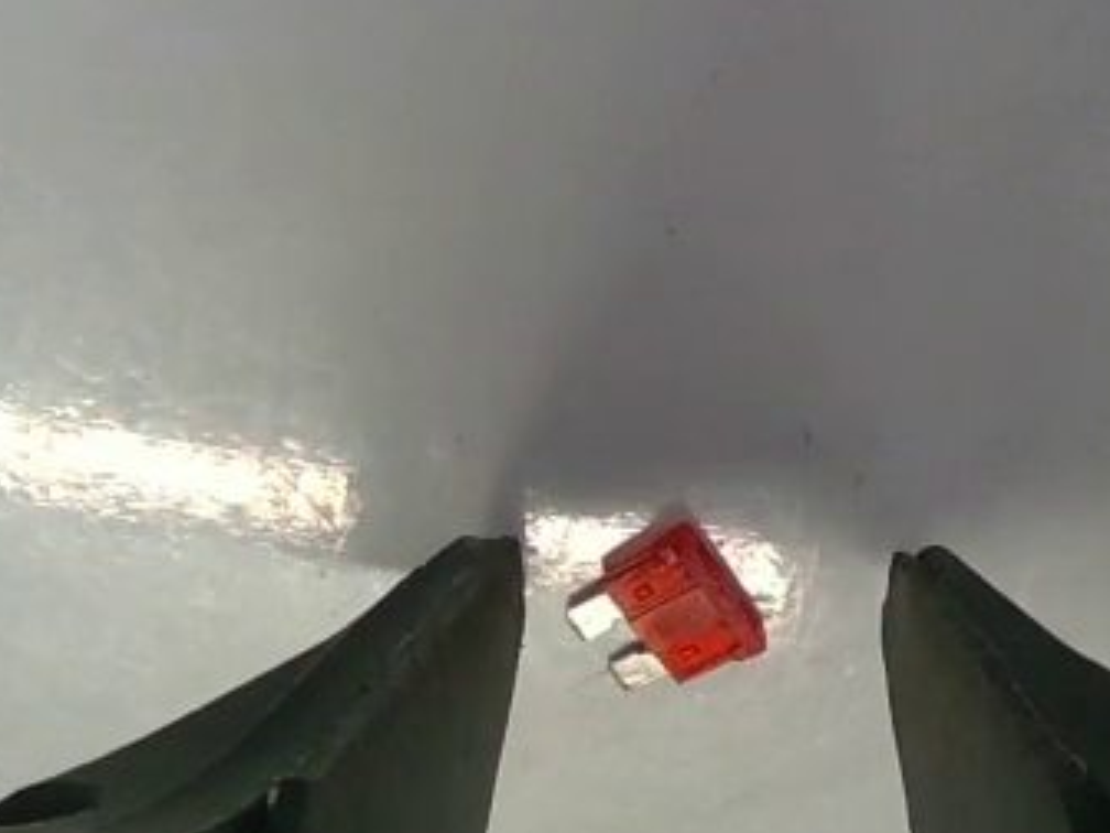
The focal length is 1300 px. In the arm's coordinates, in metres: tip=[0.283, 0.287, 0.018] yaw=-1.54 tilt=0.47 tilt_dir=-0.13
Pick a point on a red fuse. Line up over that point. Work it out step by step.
Red fuse: pixel (665, 599)
Where the gripper would land: (675, 559)
Error right in the picture ≈ -0.001 m
Error up in the picture ≈ -0.006 m
Picture right, in the arm's axes = (cos(yaw), sin(yaw)) = (cos(-1.54), sin(-1.54)) = (0.031, -1.000)
Picture up, in the arm's axes = (-sin(yaw), cos(yaw)) = (1.000, 0.031)
Move = error right · picture right + error up · picture up = -0.001 · (0.031, -1.000) + (-0.006) · (1.000, 0.031) = (-0.006, 0.001) m
Goal = tip + move = (0.283, 0.287) + (-0.006, 0.001) = (0.277, 0.288) m
Length of the move = √((-0.006)² + 0.001²) = 0.006 m
Already lined up (within 0.02 m)? 0.006 < 0.02, so yes
